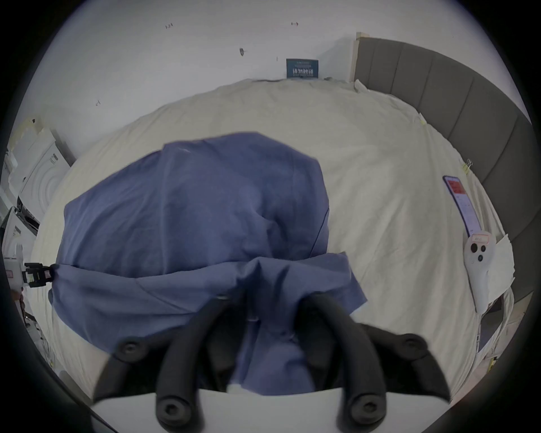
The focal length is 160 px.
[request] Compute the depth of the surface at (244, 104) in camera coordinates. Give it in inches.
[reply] around 14.4 in
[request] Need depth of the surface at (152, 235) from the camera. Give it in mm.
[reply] around 174 mm
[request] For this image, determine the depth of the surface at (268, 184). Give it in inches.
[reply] around 8.8 in
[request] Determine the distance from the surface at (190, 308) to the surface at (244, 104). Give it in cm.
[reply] around 47.0 cm
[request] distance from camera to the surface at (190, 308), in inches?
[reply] around 6.4 in
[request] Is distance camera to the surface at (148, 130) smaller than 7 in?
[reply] nope
